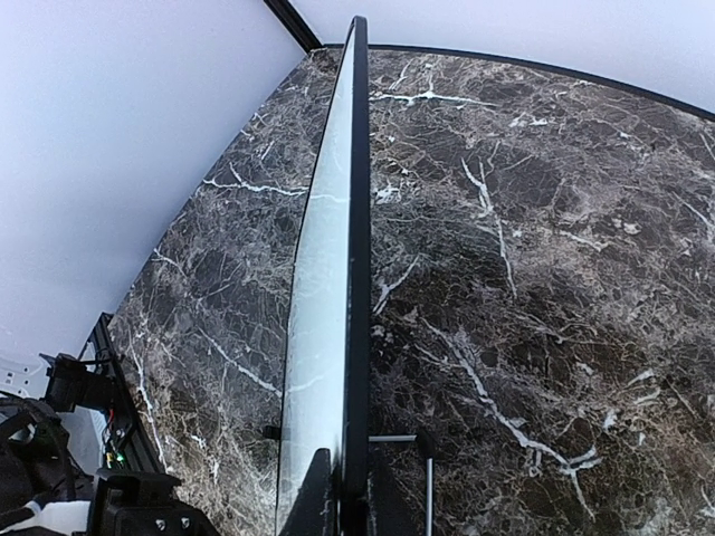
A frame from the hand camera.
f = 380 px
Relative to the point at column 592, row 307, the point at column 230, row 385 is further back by one hundred fifty-nine millimetres.
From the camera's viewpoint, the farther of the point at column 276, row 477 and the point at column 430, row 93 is the point at column 430, row 93.
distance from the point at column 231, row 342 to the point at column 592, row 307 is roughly three hundred ninety-six millimetres
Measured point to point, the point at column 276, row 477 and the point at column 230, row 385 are one hundred twenty-eight millimetres apart.
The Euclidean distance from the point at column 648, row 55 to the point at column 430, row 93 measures two hundred eighty-four millimetres.
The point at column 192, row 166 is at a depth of six hundred ninety-five millimetres.
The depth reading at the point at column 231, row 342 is four hundred fifty-five millimetres.
